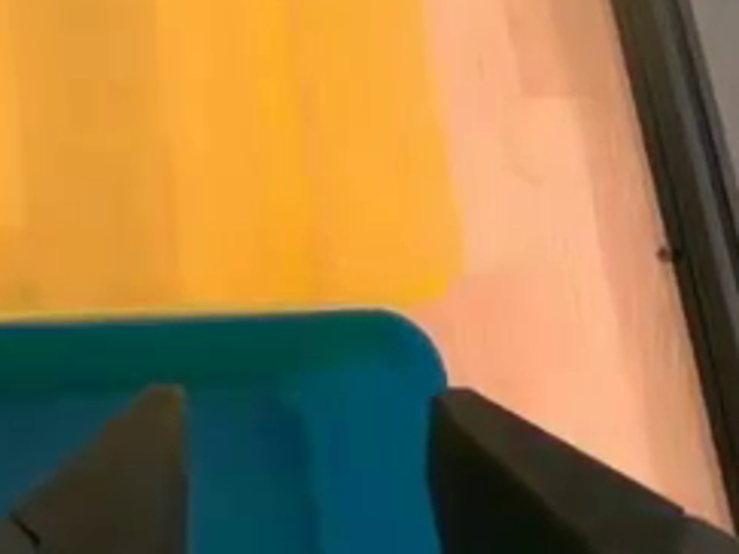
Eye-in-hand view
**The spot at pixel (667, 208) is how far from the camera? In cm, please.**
I'd estimate 40 cm.

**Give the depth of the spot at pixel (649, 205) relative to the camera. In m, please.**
The depth is 0.41 m.

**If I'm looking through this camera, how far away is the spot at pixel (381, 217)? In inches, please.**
Roughly 12 in.

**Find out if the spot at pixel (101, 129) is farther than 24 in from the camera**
No

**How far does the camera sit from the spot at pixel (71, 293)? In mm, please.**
Its depth is about 289 mm.

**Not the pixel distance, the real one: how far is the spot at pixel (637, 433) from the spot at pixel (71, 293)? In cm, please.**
approx 21 cm

